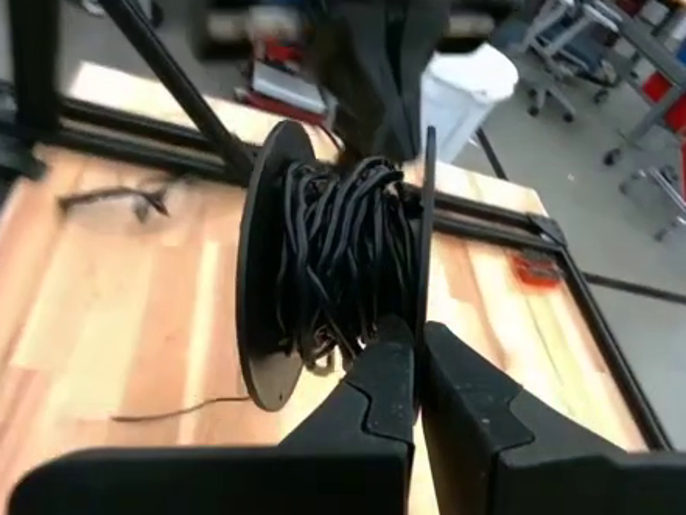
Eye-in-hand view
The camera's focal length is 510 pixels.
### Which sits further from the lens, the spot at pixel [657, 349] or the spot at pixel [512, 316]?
the spot at pixel [657, 349]

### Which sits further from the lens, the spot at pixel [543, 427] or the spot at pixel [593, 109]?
the spot at pixel [593, 109]

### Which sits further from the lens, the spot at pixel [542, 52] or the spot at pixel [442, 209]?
the spot at pixel [542, 52]

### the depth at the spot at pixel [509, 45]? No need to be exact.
2.7 meters

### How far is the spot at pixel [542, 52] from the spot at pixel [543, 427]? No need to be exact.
3.8 meters

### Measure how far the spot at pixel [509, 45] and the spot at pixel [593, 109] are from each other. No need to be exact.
1.7 meters

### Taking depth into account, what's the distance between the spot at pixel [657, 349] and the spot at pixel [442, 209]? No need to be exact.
1.9 meters

